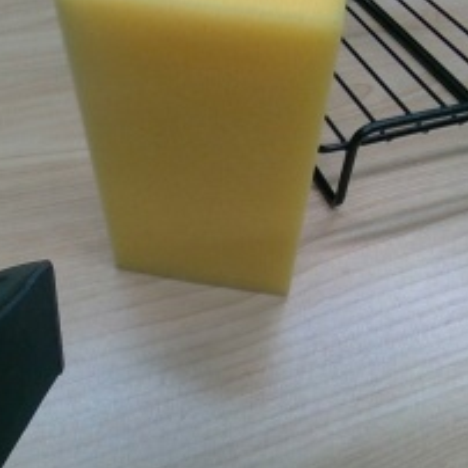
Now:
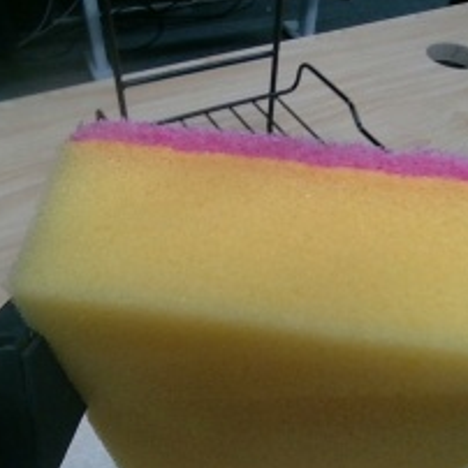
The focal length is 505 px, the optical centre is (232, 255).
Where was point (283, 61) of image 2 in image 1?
out of view
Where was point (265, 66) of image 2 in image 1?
out of view
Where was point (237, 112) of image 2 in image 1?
out of view
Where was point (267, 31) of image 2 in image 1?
out of view
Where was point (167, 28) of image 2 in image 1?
out of view
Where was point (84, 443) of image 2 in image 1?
hidden
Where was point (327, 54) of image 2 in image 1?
out of view
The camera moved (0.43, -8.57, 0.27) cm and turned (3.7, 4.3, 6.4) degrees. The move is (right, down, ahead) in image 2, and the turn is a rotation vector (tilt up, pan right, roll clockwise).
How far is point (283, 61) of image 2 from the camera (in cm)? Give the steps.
Same point in image 1: out of view, so can't triangulate
Depth: about 44.7 cm
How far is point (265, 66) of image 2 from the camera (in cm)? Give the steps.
Same point in image 1: out of view, so can't triangulate
Depth: about 44.0 cm
